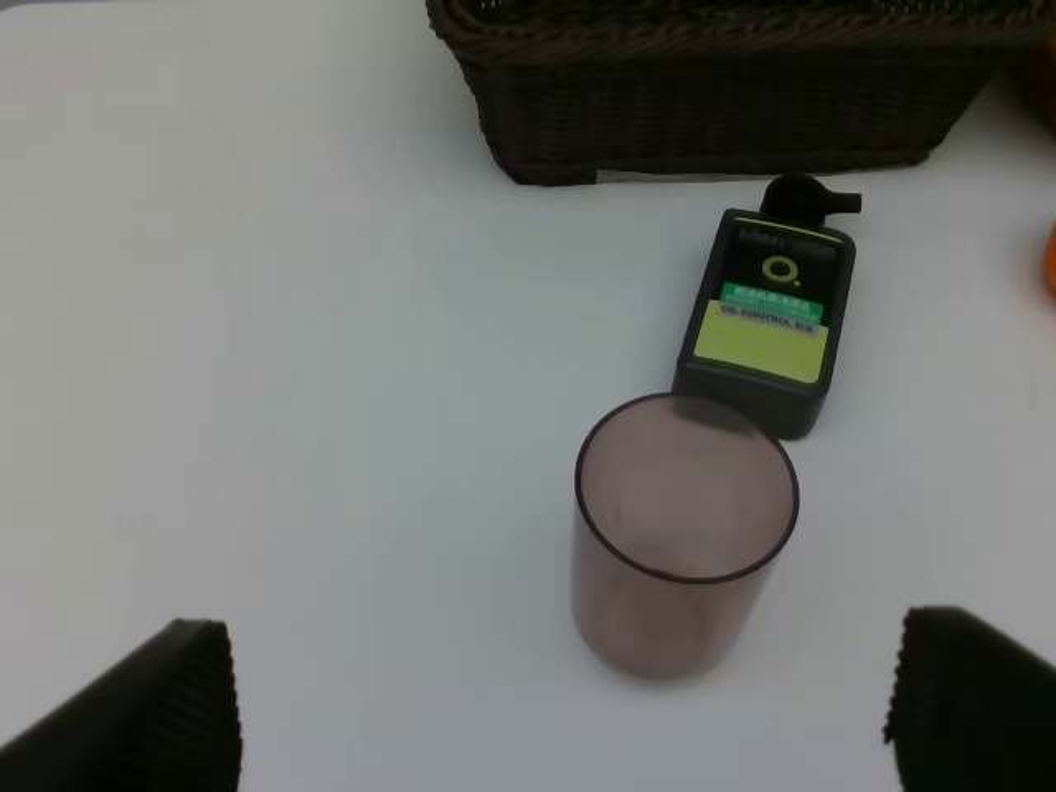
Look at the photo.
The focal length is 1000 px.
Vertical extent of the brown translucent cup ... 10.6 cm
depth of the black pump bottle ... 43.1 cm
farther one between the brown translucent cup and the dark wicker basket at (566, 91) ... The dark wicker basket
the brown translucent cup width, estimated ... 6.5 cm
